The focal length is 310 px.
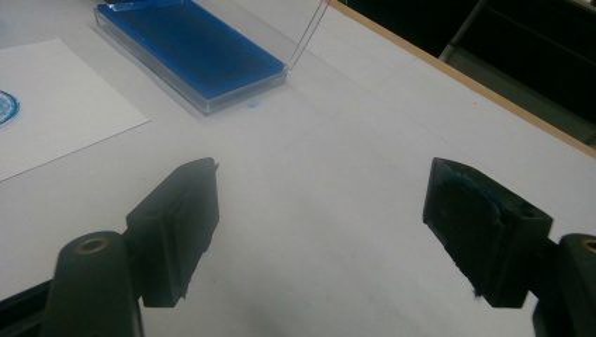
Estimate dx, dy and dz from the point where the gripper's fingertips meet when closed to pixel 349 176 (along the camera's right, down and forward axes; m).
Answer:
(0.027, -0.001, 0.101)

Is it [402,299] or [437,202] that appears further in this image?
[402,299]

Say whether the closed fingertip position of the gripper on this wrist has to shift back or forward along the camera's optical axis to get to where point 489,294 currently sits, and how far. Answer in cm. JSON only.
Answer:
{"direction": "back", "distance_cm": 4.1}

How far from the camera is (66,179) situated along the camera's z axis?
0.502ft

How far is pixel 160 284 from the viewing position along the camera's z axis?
0.067 meters

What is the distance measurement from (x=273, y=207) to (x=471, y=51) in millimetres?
1616

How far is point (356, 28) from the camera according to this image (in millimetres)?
407

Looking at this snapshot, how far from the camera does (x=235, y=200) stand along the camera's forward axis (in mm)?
174

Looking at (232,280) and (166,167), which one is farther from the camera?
(166,167)

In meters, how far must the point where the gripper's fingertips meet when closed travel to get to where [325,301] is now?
0.069

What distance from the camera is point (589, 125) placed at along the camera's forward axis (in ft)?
4.347

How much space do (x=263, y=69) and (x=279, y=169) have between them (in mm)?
94

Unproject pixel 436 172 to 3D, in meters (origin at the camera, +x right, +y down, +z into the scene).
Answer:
(0.042, 0.001, 0.092)

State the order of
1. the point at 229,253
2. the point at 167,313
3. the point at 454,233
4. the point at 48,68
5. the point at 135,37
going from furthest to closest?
the point at 135,37
the point at 48,68
the point at 229,253
the point at 167,313
the point at 454,233

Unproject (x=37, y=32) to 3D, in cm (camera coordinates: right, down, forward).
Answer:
(-19.0, -9.9, 22.2)

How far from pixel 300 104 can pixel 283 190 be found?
9.4 cm

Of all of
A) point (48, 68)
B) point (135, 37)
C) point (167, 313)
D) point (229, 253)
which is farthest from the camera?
point (135, 37)

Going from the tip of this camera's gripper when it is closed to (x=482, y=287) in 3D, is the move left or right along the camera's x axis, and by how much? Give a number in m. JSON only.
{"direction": "right", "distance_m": 0.036}

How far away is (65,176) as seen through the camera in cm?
15.4

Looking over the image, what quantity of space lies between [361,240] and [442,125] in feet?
0.584

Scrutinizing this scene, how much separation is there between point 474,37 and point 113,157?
1.650 m

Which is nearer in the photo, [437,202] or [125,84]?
[437,202]

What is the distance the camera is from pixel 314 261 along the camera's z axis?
0.529 feet

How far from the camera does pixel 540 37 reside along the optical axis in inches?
50.31

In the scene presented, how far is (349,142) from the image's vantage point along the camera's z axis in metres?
0.238

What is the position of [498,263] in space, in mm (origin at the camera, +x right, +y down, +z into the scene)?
(45, 22, 69)

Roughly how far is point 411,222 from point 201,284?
134 mm
